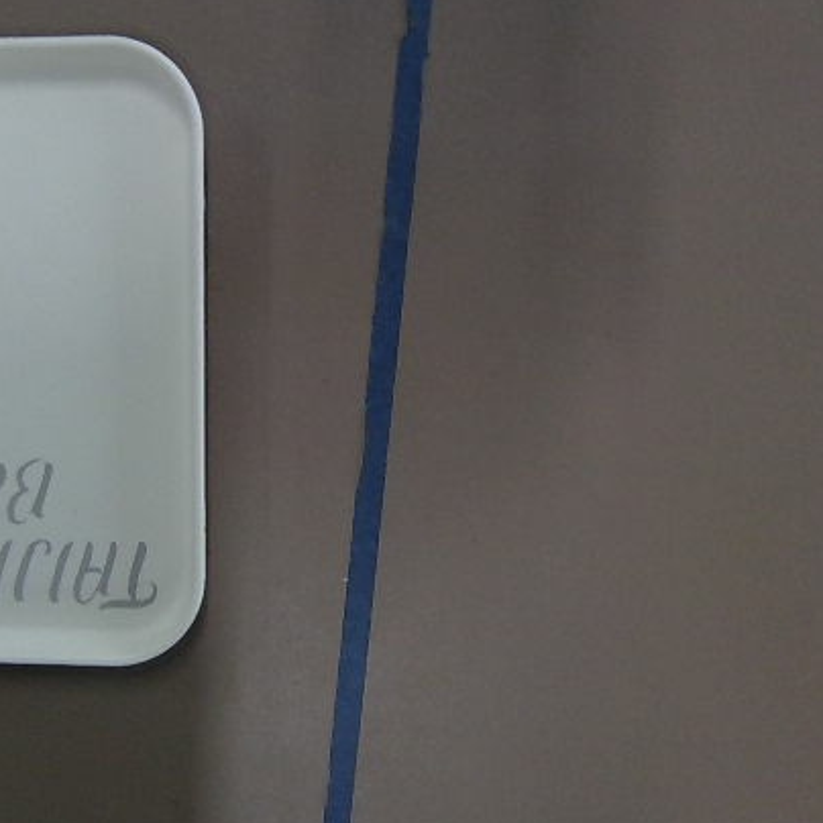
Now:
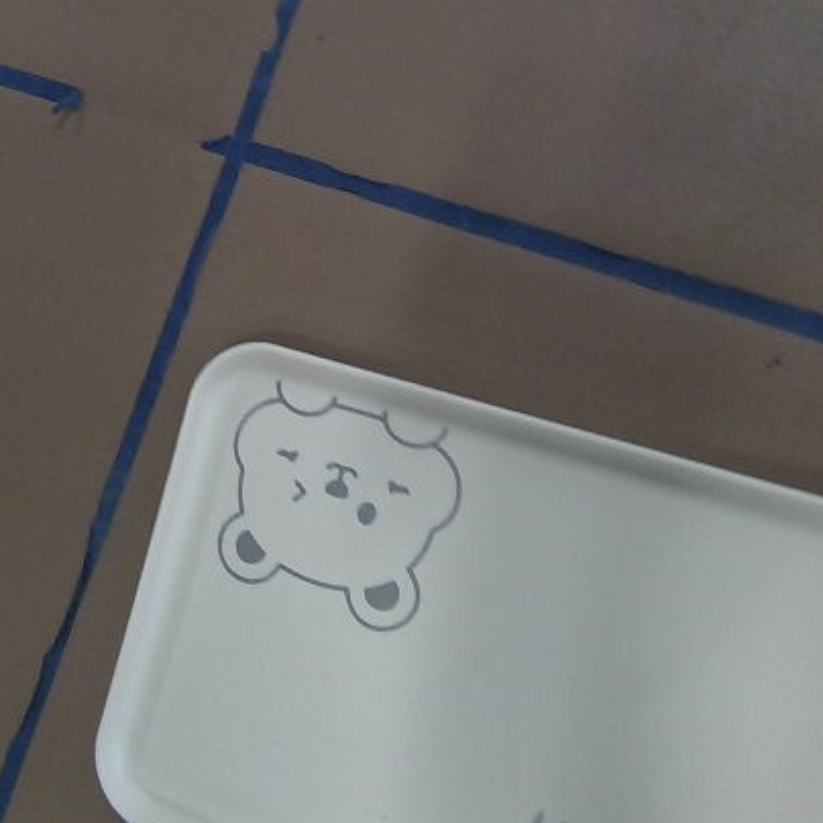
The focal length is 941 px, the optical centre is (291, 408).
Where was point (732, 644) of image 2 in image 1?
[18, 224]
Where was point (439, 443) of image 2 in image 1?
out of view
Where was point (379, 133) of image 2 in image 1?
out of view
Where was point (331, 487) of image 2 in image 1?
out of view
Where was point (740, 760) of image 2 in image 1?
[58, 336]
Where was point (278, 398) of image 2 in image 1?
out of view
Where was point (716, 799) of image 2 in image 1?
[48, 382]
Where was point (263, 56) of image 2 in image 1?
out of view
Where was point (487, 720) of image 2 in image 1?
out of view
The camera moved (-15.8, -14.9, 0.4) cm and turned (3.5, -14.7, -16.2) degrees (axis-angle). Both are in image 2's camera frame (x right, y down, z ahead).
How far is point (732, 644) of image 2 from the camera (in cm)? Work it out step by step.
Match in image 1: (18, 224)
Lens distortion: small
Corrected for the turn = (18, 224) rotated by (-3.5, 14.7, 16.2) degrees = (316, 255)
Parallax in x = 316 - 732 = -416 px
Pixels from centre = 316 - 291 = 25 px
Depth = (focal length × move right - pixels from centre × move ahead) / parallax = (941 × (-15.8) - 25 × 0.4) / (-416) = (-14867.8 - 10) / (-416) = -14877.8 / (-416) = 35.8 cm
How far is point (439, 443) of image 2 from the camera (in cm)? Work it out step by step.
Match in image 1: out of view, so can't triangulate
Estimated depth ≈ 39.7 cm
